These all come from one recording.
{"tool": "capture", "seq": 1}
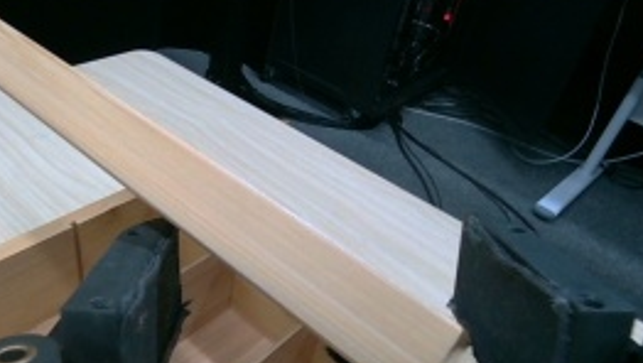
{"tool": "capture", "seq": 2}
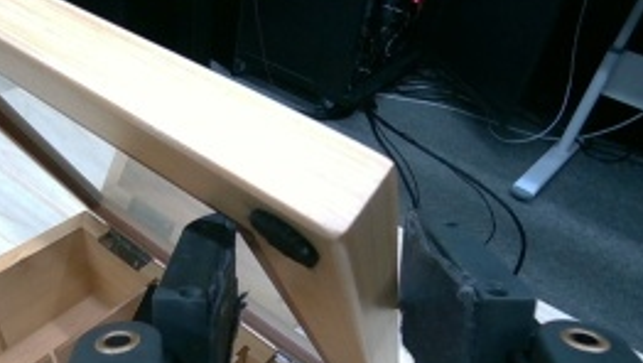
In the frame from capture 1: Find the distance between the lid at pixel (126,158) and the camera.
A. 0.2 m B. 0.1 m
B.
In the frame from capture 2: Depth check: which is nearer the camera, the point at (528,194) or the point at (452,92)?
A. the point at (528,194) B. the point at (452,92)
A.
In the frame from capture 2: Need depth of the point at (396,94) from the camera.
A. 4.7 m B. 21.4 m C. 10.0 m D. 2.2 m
D.
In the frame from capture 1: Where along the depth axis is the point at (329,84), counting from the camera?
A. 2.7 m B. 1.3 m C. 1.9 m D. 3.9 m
C.
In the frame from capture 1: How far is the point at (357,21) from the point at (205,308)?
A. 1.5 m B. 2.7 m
A.
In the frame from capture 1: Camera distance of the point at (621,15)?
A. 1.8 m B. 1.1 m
A.
